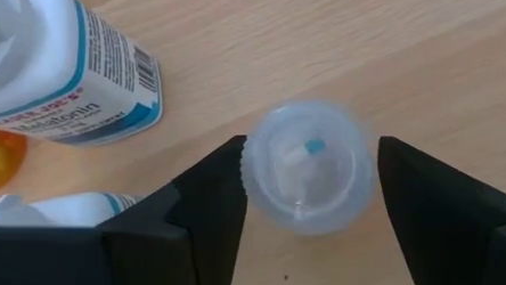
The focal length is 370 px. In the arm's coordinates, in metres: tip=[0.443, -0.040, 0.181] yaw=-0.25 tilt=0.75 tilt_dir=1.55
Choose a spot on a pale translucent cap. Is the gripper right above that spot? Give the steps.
Pale translucent cap: pixel (308, 168)
Where the gripper would land: (312, 158)
Error right in the picture ≈ 0.002 m
Error up in the picture ≈ -0.007 m
Picture right, in the arm's axes = (cos(yaw), sin(yaw)) = (cos(-0.25), sin(-0.25)) = (0.969, -0.247)
Picture up, in the arm's axes = (-sin(yaw), cos(yaw)) = (0.247, 0.969)
Move = error right * picture right + error up * picture up = 0.002 * (0.969, -0.247) + (-0.007) * (0.247, 0.969) = (0.000, -0.007) m
Goal = tip + move = (0.443, -0.040) + (0.000, -0.007) = (0.443, -0.047) m
Distance to move = sqrt(0.000^2 + (-0.007)^2) = 0.007 m
Lined up (within 0.02 m)? 0.007 < 0.02, so yes
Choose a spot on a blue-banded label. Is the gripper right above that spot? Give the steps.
Blue-banded label: pixel (107, 92)
Where the gripper would land: (312, 158)
Error right in the picture ≈ -0.072 m
Error up in the picture ≈ 0.026 m
Picture right, in the arm's axes = (cos(yaw), sin(yaw)) = (cos(-0.25), sin(-0.25)) = (0.969, -0.247)
Picture up, in the arm's axes = (-sin(yaw), cos(yaw)) = (0.247, 0.969)
Move = error right * picture right + error up * picture up = -0.072 * (0.969, -0.247) + 0.026 * (0.247, 0.969) = (-0.063, 0.043) m
Goal = tip + move = (0.443, -0.040) + (-0.063, 0.043) = (0.380, 0.003) m
Distance to move = sqrt((-0.063)^2 + 0.043^2) = 0.076 m
Lined up (within 0.02 m)? 0.076 >= 0.02, so no
